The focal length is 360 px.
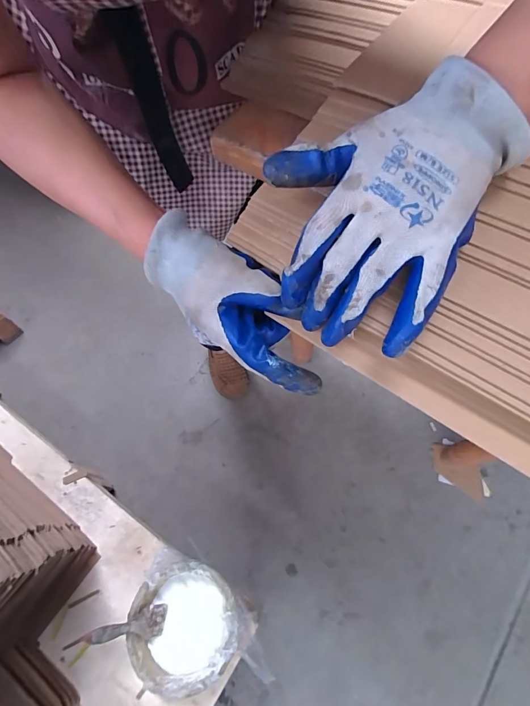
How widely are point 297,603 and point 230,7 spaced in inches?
40.86

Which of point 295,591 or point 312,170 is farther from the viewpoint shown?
point 295,591

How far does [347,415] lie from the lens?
1.01 meters

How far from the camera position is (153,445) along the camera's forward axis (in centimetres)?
98.5

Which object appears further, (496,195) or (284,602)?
(284,602)

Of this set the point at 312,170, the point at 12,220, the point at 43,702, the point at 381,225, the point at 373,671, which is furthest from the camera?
the point at 12,220

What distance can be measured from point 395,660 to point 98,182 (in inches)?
40.10

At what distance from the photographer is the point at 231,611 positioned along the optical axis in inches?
25.22

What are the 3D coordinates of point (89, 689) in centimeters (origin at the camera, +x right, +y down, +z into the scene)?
(-32.4, 62.4, 66.2)

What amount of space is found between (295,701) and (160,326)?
99.0cm

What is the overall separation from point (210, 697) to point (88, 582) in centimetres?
31.8

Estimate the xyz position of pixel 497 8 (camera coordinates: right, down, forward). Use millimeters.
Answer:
(213, -315, 327)

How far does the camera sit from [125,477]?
94.3cm

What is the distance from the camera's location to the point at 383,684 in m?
0.76

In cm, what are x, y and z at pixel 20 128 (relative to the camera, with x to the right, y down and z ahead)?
(-19.3, -17.7, 28.2)

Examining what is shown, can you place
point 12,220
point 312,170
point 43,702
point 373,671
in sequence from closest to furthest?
point 312,170
point 43,702
point 373,671
point 12,220

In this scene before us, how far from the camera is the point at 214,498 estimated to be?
0.92 meters

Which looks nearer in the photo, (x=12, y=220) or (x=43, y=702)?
(x=43, y=702)

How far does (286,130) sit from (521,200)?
221 mm

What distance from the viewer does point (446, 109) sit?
0.673 feet

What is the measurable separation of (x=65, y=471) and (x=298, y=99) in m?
0.88

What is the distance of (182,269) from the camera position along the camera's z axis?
0.27 metres

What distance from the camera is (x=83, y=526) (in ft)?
2.55
